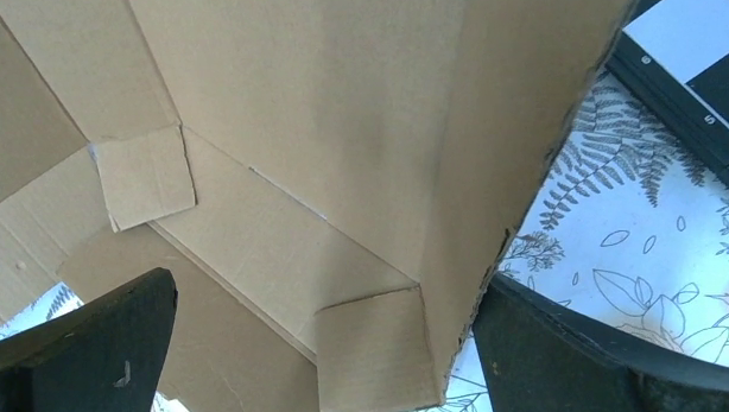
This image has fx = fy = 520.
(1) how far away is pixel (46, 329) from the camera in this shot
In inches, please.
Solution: 3.6 in
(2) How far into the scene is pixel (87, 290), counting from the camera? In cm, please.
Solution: 29.4 cm
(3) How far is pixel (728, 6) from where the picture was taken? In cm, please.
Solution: 22.4 cm
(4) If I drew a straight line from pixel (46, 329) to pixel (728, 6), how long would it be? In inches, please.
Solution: 10.6 in
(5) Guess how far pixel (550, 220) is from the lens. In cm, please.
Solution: 24.4 cm
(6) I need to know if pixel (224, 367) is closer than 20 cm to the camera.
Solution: nope
